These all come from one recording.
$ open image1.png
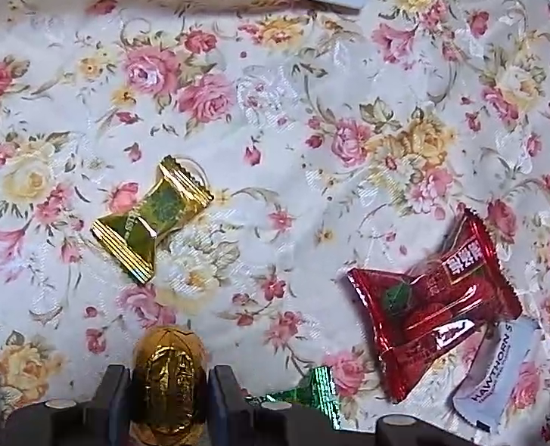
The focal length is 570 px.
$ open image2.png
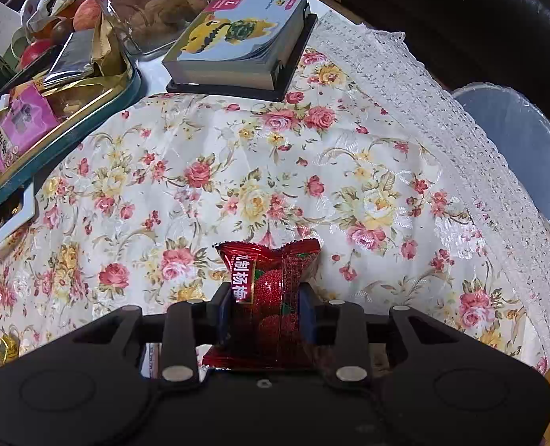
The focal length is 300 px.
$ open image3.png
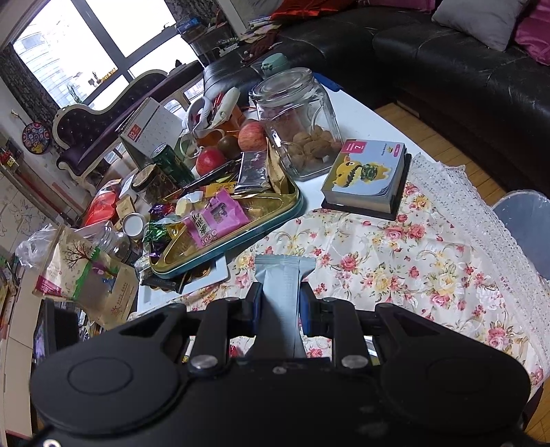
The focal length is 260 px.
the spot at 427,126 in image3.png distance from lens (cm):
85
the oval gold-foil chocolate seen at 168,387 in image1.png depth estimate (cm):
14
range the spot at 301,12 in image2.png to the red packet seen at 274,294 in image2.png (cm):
29
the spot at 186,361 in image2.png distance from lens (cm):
6
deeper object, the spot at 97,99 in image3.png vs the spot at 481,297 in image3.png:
spot at 97,99 in image3.png
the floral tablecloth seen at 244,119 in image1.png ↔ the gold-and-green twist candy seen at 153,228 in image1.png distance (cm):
8
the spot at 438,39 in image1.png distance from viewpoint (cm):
31
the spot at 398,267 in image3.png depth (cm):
31
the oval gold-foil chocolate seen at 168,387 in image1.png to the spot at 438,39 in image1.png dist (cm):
26
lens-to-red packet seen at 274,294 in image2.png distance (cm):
13
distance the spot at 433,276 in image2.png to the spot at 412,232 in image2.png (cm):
3
